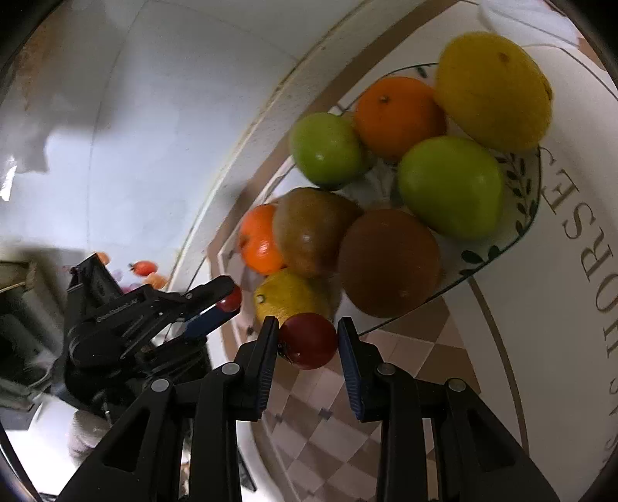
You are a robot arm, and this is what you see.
Taking point (495, 272) as the reference, how far behind it is point (177, 102) in depth?
7.7 cm.
Tell me the distance between the camera and point (170, 386).
6.2 cm.
Tell me the distance from the viewpoint to point (352, 110).
20.0 cm.
Report the point-to-point distance between point (352, 110) and point (198, 450).
26.3 cm.
Camera distance of point (454, 255)?
12.0 cm.
Point (198, 450) — depth?
4.0 cm.
